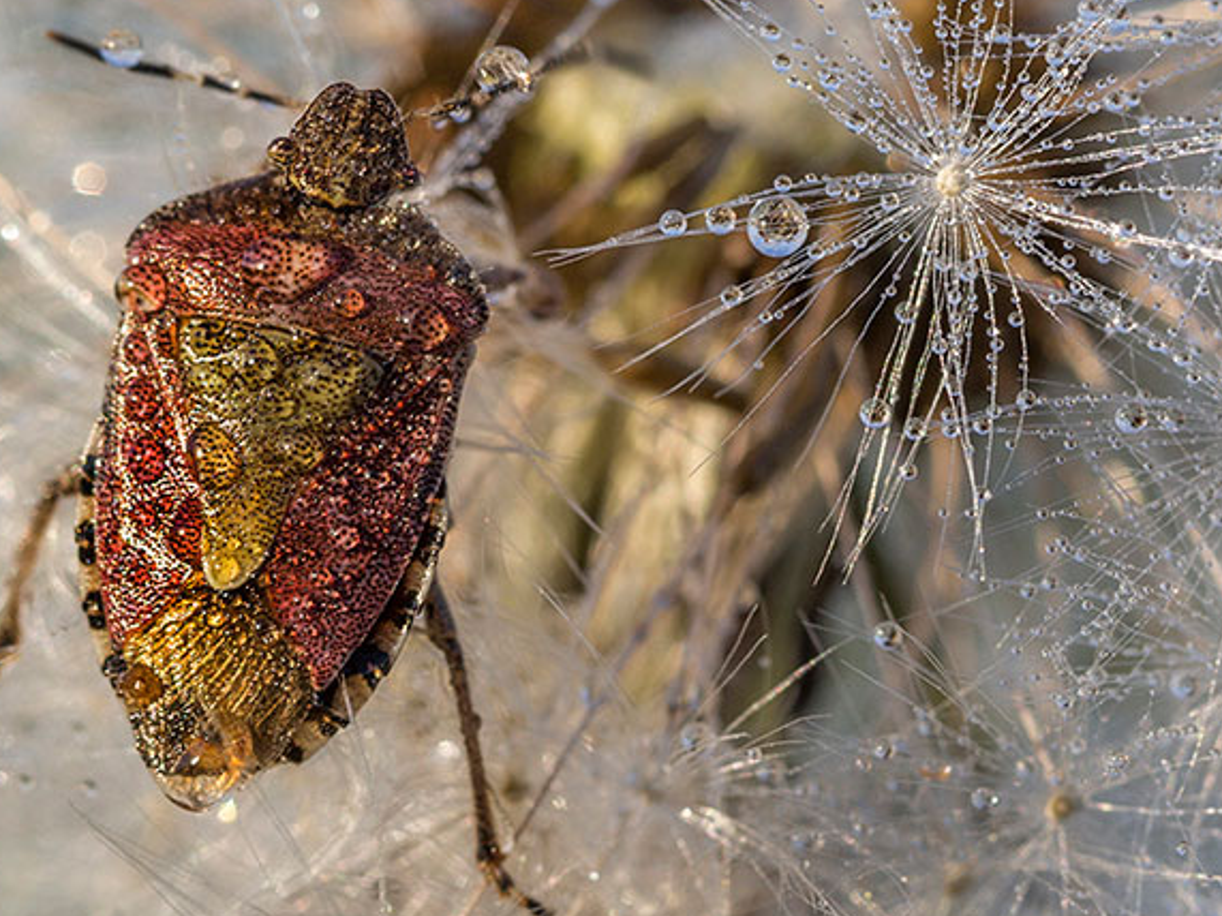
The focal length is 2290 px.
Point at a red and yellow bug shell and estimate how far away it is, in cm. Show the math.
Location: (272, 439)
Opposite edges: (182, 799), (356, 93)
Apparent span = √((356 − 182)² + (799 − 93)²) = 727 px
True span ≈ 1.1 cm
Distance from the camera = focal length × true span / apparent span = 2290 × 1.1 / 727 = 3.5 cm
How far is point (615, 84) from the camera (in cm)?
4.9
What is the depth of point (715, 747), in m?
0.039
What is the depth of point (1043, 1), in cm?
4.5
